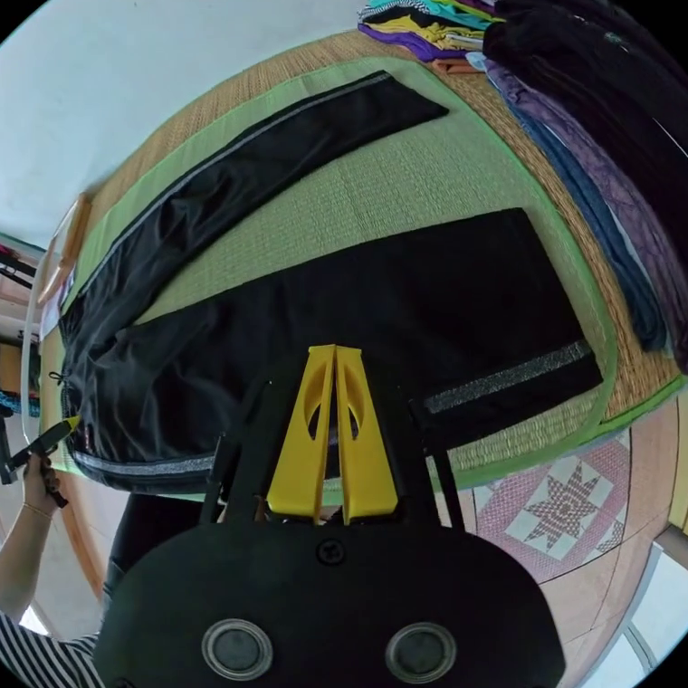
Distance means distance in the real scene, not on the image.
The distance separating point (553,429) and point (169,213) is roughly 25.6 inches.
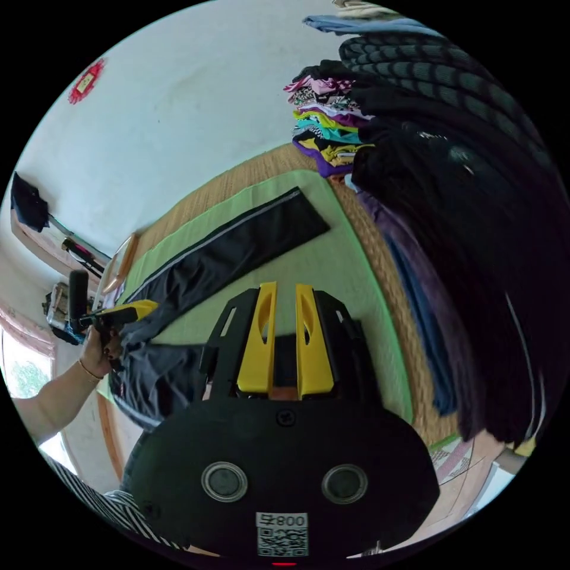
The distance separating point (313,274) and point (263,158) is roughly 24.7 inches.
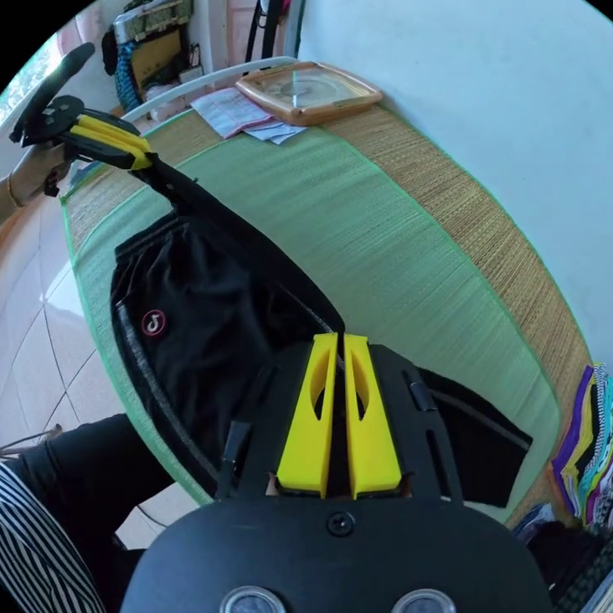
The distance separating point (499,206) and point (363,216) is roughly 19.8 inches.
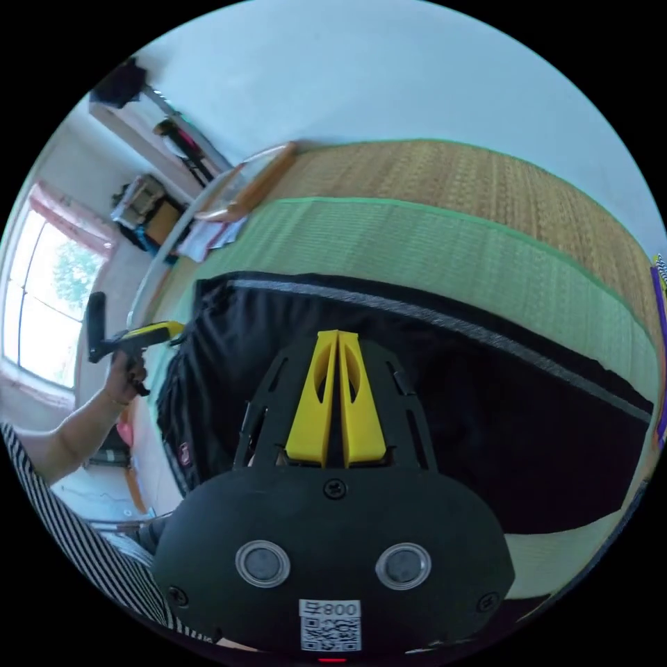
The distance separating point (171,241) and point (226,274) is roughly 25.3 inches.
